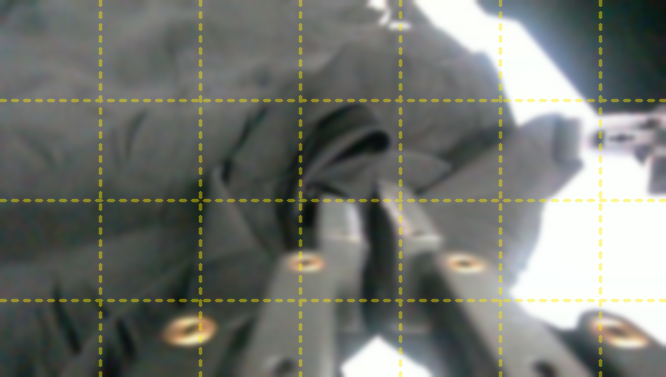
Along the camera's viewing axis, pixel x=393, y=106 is seven inches out.
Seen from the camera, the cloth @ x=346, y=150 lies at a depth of four inches.
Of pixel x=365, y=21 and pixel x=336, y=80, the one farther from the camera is pixel x=365, y=21.
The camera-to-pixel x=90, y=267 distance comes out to three inches.
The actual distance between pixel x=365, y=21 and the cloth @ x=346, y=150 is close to six inches.
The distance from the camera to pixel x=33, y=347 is three inches.
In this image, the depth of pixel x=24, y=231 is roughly four inches.
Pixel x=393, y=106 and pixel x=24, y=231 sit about six inches from each other.
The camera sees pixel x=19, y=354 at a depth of three inches.
